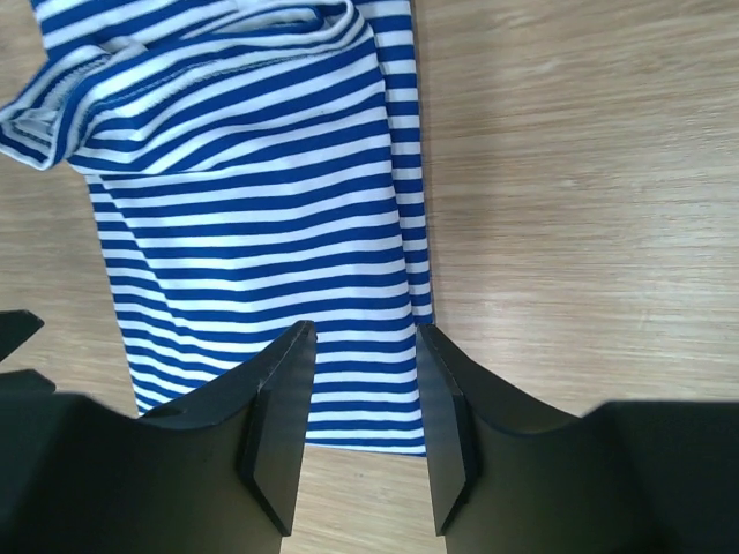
**Question:** How far to go forward till I'm level with the cloth at 239,135, in cm? Leave out the unit.
**Answer:** 6.9

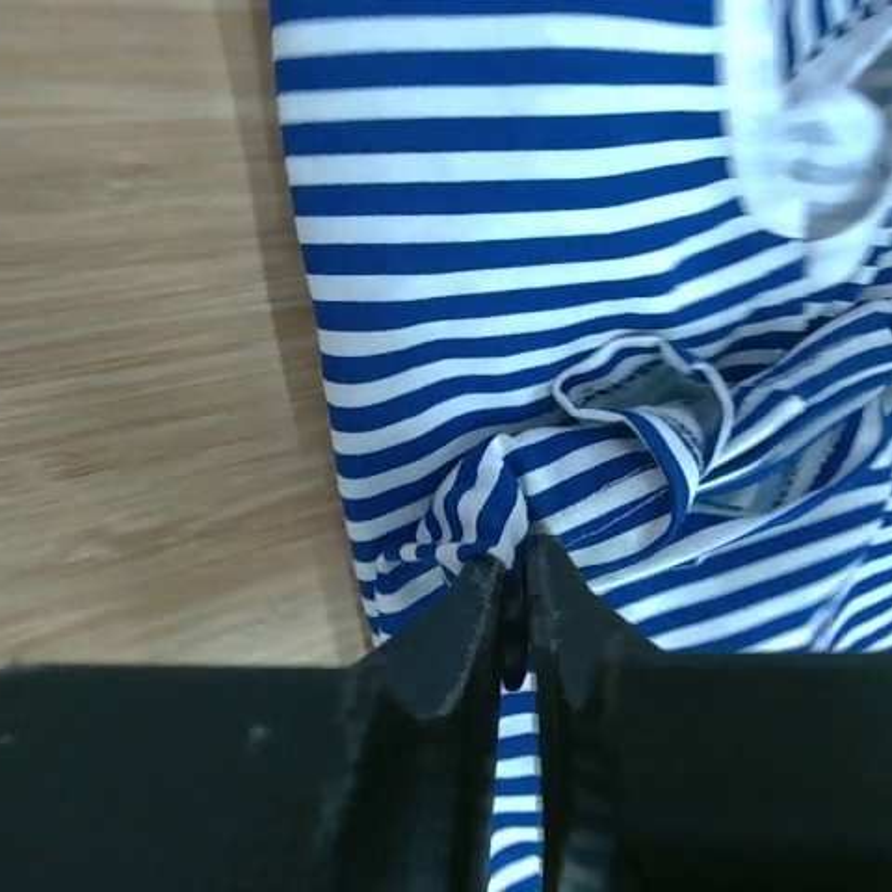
**Question:** How far to go forward till I'm level with the cloth at 603,227, in cm? Leave out the unit.
**Answer:** 5.0

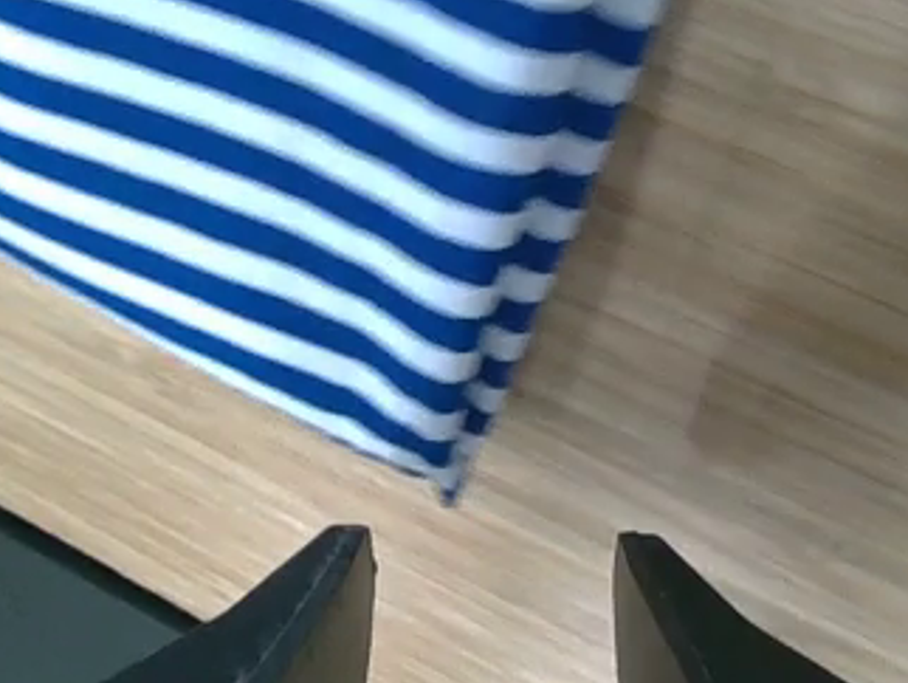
**Question:** How far to go forward till I'm level with the cloth at 255,38, in cm? Leave out the unit.
**Answer:** 4.1

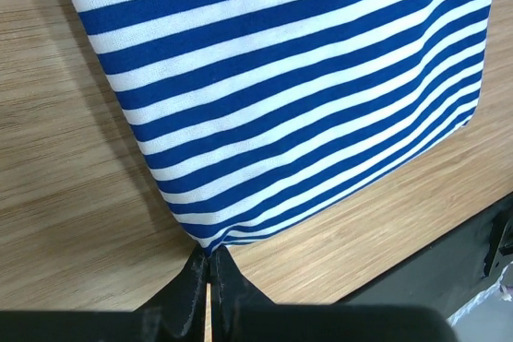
**Question:** How far to go forward till I'm level with the cloth at 271,97, in cm? Leave out the unit.
**Answer:** 2.7

